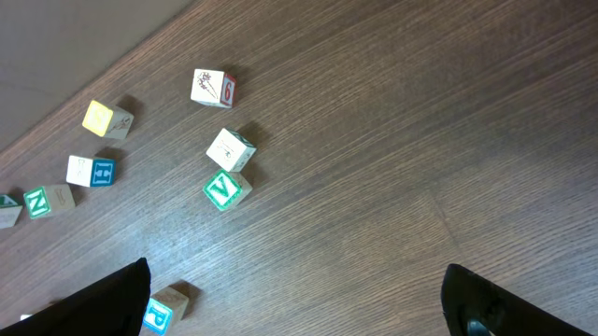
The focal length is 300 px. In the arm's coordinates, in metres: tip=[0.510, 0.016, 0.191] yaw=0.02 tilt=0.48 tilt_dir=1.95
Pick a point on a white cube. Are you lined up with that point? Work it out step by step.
White cube: at (231, 150)
Spot straight below the gripper: (334, 208)
Gap right in the image ≈ -0.093 m
Gap up in the image ≈ 0.054 m
Image right, in the arm's axes = (cos(yaw), sin(yaw)) = (cos(0.02), sin(0.02)) = (1.000, 0.020)
Image up, in the arm's axes = (-sin(yaw), cos(yaw)) = (-0.020, 1.000)
Move = gap right * image right + gap up * image up = -0.093 * (1.000, 0.020) + 0.054 * (-0.020, 1.000) = (-0.094, 0.052) m
Target = tip + move = (0.510, 0.016) + (-0.094, 0.052) = (0.416, 0.068) m
Distance to move = sqrt((-0.094)^2 + 0.052^2) = 0.107 m
Lined up (within 0.02 m)? 0.107 >= 0.02, so no
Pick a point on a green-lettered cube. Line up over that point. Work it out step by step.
Green-lettered cube: at (227, 188)
Spot straight below the gripper: (334, 208)
Gap right in the image ≈ -0.096 m
Gap up in the image ≈ 0.019 m
Image right, in the arm's axes = (cos(yaw), sin(yaw)) = (cos(0.02), sin(0.02)) = (1.000, 0.020)
Image up, in the arm's axes = (-sin(yaw), cos(yaw)) = (-0.020, 1.000)
Move = gap right * image right + gap up * image up = -0.096 * (1.000, 0.020) + 0.019 * (-0.020, 1.000) = (-0.096, 0.017) m
Target = tip + move = (0.510, 0.016) + (-0.096, 0.017) = (0.414, 0.033) m
Distance to move = sqrt((-0.096)^2 + 0.017^2) = 0.097 m
Lined up before moving (within 0.02 m)? 0.097 >= 0.02, so no
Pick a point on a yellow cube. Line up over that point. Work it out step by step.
Yellow cube: at (108, 120)
Spot straight below the gripper: (334, 208)
Gap right in the image ≈ -0.225 m
Gap up in the image ≈ 0.086 m
Image right, in the arm's axes = (cos(yaw), sin(yaw)) = (cos(0.02), sin(0.02)) = (1.000, 0.020)
Image up, in the arm's axes = (-sin(yaw), cos(yaw)) = (-0.020, 1.000)
Move = gap right * image right + gap up * image up = -0.225 * (1.000, 0.020) + 0.086 * (-0.020, 1.000) = (-0.227, 0.081) m
Target = tip + move = (0.510, 0.016) + (-0.227, 0.081) = (0.283, 0.097) m
Distance to move = sqrt((-0.227)^2 + 0.081^2) = 0.241 m
Lined up before moving (within 0.02 m)? 0.241 >= 0.02, so no
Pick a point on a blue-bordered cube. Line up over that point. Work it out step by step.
Blue-bordered cube: at (90, 172)
Spot straight below the gripper: (334, 208)
Gap right in the image ≈ -0.248 m
Gap up in the image ≈ 0.033 m
Image right, in the arm's axes = (cos(yaw), sin(yaw)) = (cos(0.02), sin(0.02)) = (1.000, 0.020)
Image up, in the arm's axes = (-sin(yaw), cos(yaw)) = (-0.020, 1.000)
Move = gap right * image right + gap up * image up = -0.248 * (1.000, 0.020) + 0.033 * (-0.020, 1.000) = (-0.249, 0.028) m
Target = tip + move = (0.510, 0.016) + (-0.249, 0.028) = (0.261, 0.044) m
Distance to move = sqrt((-0.249)^2 + 0.028^2) = 0.251 m
Lined up before moving (within 0.02 m)? 0.251 >= 0.02, so no
